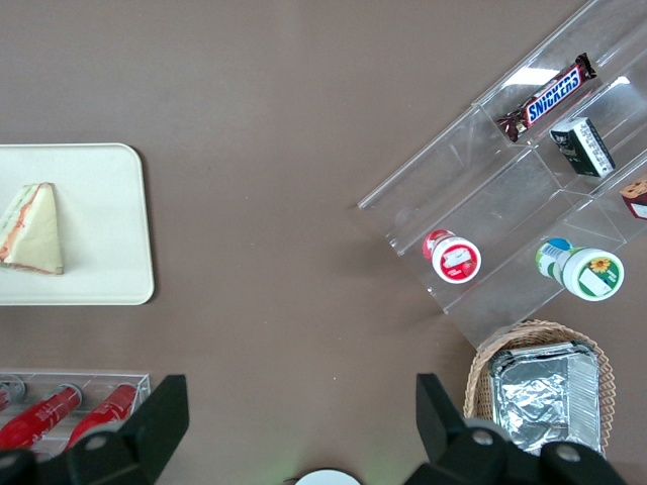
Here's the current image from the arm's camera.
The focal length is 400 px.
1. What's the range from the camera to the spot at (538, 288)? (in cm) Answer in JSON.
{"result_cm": 56.5}
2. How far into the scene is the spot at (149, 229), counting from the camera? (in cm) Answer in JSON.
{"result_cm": 63.1}
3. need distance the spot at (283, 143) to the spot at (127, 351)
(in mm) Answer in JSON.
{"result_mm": 436}
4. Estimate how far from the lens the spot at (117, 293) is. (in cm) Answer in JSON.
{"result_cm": 65.3}
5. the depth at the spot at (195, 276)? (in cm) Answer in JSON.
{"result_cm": 64.5}
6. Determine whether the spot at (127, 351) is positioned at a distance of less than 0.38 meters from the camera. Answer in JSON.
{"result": false}
